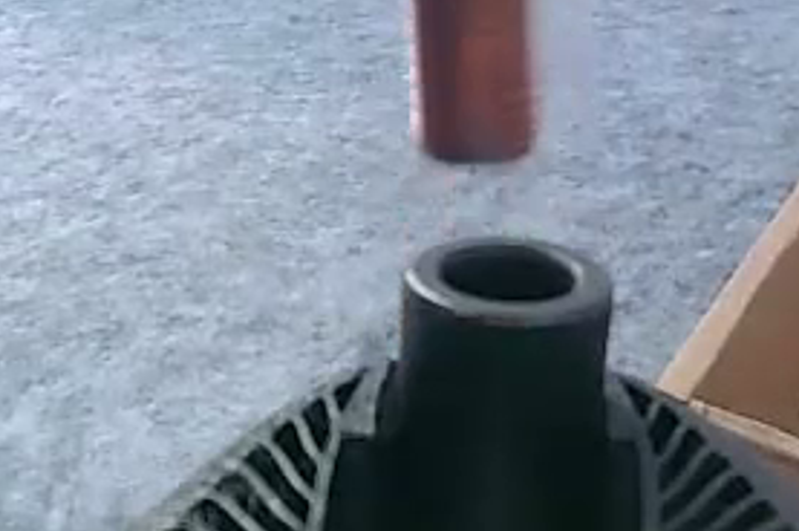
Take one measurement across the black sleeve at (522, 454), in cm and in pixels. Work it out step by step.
Physical size ≈ 2.0 cm
Edge pixels: (384, 452), (606, 456)
Size in the image = √((606 − 384)² + (456 − 452)²) = 222 px
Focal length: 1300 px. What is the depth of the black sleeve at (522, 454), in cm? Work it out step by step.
Distance from the camera = focal length × physical size / size in the image = 1300 × 2.0 / 222 = 11.7 cm
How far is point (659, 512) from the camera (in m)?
0.102
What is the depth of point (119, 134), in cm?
40.0
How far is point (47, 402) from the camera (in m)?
0.280
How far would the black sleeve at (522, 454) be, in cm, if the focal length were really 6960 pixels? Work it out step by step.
Distance from the camera = focal length × physical size / size in the image = 6960 × 2.0 / 222 = 62.7 cm
